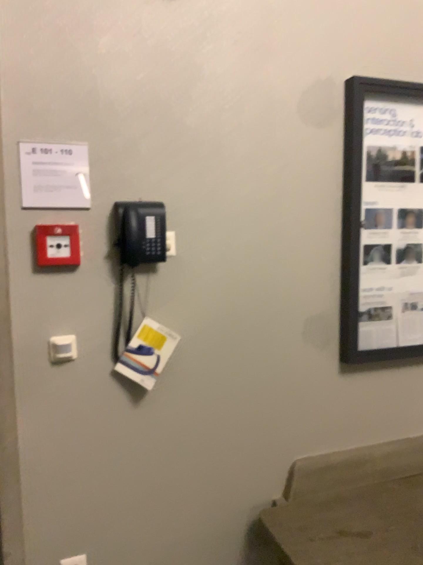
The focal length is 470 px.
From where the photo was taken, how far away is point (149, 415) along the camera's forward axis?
68.3 inches

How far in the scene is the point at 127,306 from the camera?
1670 mm

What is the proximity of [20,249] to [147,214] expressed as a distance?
43 cm

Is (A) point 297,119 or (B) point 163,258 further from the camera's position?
(A) point 297,119

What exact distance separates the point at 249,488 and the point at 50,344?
3.20ft

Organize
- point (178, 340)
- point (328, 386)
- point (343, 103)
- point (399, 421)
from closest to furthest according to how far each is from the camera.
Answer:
point (178, 340), point (343, 103), point (328, 386), point (399, 421)

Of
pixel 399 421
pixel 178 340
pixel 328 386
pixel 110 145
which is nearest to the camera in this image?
pixel 110 145

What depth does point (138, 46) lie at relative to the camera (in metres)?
1.62

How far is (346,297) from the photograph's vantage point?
1910 mm

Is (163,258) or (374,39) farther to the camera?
(374,39)

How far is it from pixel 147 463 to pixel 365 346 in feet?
3.33

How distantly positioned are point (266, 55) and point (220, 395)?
129cm

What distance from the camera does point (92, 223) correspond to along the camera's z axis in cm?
162

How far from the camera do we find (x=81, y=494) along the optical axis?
1670mm

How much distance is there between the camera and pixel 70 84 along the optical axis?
155 cm

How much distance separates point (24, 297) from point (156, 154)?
26.1 inches

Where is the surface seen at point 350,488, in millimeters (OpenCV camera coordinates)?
(581, 877, 1969)

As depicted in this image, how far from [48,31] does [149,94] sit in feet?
1.21

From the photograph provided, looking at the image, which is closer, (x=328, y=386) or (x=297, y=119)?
(x=297, y=119)

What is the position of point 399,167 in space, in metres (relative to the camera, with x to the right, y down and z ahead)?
(0.79, -0.46, 1.99)

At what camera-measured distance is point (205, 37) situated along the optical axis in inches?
66.5

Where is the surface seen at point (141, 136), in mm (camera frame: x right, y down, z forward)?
(-242, -484, 1647)

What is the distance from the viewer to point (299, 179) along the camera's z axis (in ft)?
6.12
